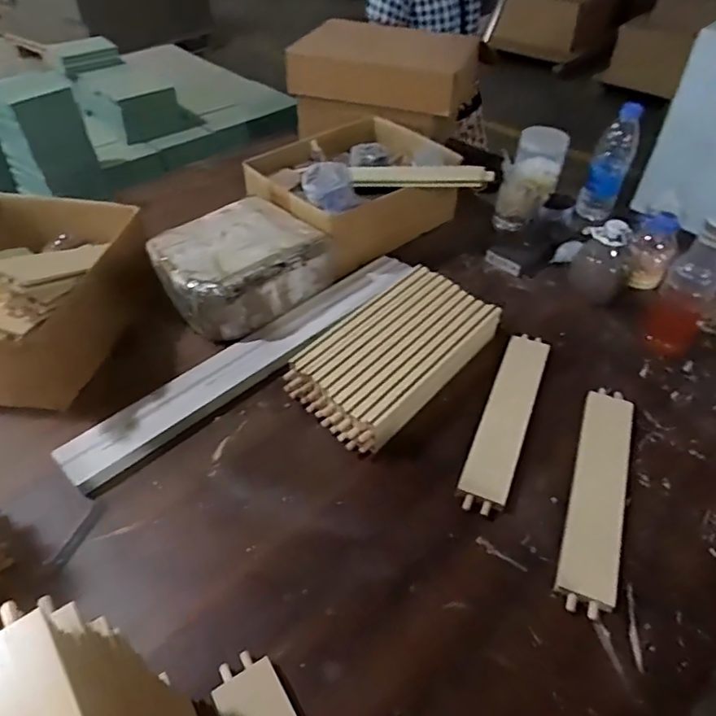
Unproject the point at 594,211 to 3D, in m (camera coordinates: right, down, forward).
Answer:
(0.455, -0.283, 1.080)

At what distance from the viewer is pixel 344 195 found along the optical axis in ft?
2.755

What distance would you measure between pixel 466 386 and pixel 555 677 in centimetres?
33.7

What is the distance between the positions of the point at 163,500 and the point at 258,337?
267 millimetres

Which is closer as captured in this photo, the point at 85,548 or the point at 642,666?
the point at 642,666

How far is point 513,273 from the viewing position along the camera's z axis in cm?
93.1

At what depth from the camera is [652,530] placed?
61.5 cm

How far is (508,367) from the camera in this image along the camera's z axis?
2.491 feet

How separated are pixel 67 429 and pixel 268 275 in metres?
0.335

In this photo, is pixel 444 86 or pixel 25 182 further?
pixel 25 182

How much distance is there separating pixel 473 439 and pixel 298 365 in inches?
9.43

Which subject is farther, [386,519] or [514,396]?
[514,396]

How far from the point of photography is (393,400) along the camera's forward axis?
0.693 meters

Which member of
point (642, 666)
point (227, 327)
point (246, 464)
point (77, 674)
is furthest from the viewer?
point (227, 327)

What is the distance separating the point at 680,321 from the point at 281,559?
2.066 ft

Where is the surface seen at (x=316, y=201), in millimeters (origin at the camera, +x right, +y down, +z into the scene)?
(-62, -238, 853)

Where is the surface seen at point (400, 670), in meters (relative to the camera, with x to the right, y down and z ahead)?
(0.040, 0.294, 0.528)

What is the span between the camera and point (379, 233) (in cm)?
93.2

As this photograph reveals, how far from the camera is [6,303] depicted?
63.5cm

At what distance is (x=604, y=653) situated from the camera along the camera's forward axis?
52.8cm

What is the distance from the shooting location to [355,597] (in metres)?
0.567

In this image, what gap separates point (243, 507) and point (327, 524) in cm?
9.8

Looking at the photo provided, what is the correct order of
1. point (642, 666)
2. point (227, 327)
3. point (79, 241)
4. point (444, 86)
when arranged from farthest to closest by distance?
point (444, 86) > point (79, 241) > point (227, 327) > point (642, 666)
